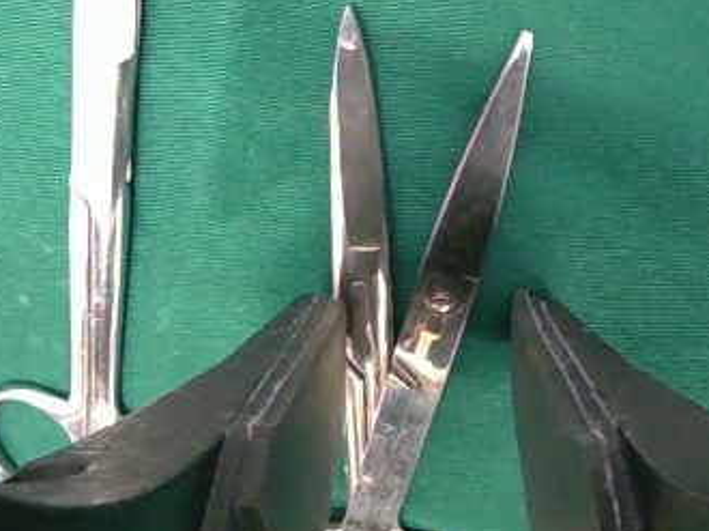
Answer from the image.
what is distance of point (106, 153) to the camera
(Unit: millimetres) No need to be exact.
154 millimeters from the camera.
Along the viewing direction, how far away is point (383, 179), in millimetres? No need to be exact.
Maybe 142 millimeters.
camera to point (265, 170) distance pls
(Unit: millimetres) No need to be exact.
Approximately 148 millimeters.
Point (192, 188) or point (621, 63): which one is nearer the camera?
Point (621, 63), I think.
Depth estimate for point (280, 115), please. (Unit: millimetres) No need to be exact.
It's about 142 millimeters away.
